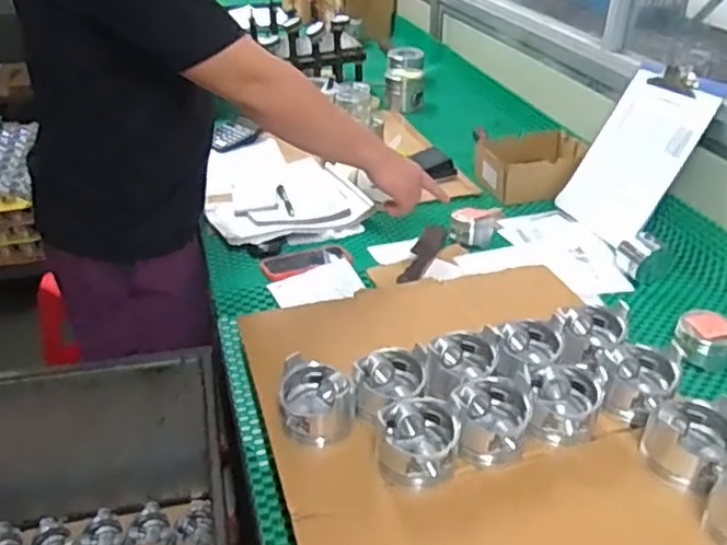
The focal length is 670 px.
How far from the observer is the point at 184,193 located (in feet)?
4.398

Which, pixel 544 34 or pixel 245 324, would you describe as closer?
pixel 245 324

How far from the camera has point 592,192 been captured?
1.486m

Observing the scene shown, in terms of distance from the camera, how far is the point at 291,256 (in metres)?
1.343

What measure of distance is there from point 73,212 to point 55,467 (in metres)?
0.576

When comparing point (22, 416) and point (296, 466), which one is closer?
point (296, 466)

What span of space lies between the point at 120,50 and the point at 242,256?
1.439ft

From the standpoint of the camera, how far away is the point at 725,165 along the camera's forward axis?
1.298m

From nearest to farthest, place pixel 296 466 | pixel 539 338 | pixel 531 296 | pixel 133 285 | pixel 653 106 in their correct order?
pixel 296 466 → pixel 539 338 → pixel 531 296 → pixel 133 285 → pixel 653 106

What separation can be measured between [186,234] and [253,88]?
0.438 metres

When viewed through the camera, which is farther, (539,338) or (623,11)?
(623,11)

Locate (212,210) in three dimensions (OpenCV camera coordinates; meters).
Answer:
(-0.332, -0.136, 1.470)

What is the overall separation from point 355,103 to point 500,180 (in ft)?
1.320

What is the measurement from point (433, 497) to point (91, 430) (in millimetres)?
914

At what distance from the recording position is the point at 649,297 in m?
1.273

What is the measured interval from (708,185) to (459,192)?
53.3 cm

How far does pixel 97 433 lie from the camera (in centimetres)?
139.6

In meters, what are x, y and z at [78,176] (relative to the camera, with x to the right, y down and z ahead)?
(-0.530, -0.178, 1.224)

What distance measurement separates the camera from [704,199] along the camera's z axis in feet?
4.393

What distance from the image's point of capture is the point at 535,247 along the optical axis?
1.376 m

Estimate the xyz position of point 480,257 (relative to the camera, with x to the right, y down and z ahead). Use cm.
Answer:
(22.9, -2.9, 134.8)

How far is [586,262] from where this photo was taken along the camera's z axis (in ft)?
4.412

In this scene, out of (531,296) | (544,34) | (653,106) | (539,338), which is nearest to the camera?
(539,338)
